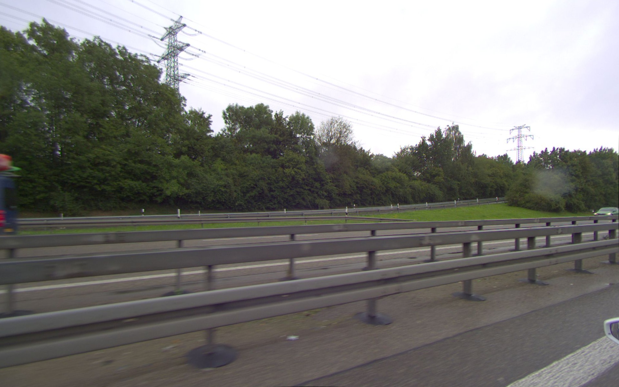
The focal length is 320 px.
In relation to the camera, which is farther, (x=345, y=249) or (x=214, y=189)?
(x=214, y=189)

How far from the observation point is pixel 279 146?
146 feet

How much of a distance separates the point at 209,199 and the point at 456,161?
58.3 meters

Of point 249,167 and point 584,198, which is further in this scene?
point 584,198

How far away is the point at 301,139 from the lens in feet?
158

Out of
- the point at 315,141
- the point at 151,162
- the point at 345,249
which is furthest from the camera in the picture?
the point at 315,141

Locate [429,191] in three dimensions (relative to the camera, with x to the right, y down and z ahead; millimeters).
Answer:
(24153, -790, 65110)

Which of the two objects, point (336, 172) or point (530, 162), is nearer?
point (336, 172)

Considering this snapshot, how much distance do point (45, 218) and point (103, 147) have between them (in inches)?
852

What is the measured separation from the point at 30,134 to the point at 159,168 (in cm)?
1047

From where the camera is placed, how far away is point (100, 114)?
104ft

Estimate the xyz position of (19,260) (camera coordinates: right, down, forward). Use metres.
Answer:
(-7.60, 1.60, 8.24)

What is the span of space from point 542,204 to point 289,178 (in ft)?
145

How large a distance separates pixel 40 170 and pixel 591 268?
17162mm

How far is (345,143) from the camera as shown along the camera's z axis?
4882 cm

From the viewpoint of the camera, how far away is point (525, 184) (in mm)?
57834

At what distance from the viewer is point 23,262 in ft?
26.0

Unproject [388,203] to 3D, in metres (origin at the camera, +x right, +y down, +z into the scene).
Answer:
(11.91, 1.20, 48.99)

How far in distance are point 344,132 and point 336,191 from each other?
926cm

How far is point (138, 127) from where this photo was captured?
34.5 m

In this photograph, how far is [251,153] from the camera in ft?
136

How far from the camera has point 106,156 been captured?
29749 millimetres

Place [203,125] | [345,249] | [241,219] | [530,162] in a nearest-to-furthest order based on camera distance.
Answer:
[345,249] < [241,219] < [203,125] < [530,162]
